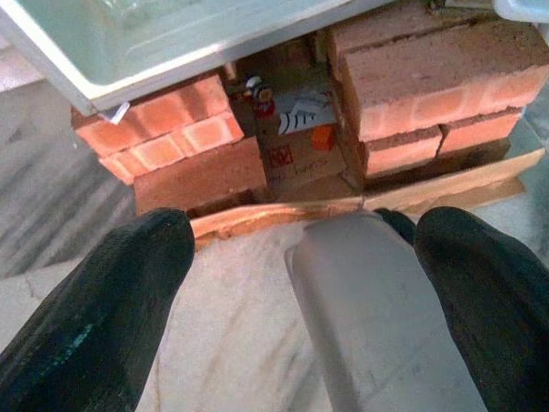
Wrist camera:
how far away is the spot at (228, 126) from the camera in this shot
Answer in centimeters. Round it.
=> 54 cm.
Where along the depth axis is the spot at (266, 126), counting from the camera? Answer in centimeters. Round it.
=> 64 cm.
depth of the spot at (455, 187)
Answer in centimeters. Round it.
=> 49 cm.
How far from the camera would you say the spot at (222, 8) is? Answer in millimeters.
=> 432 mm.
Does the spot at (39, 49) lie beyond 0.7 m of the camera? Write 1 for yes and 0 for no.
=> 0
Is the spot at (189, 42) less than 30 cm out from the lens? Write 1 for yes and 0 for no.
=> 0
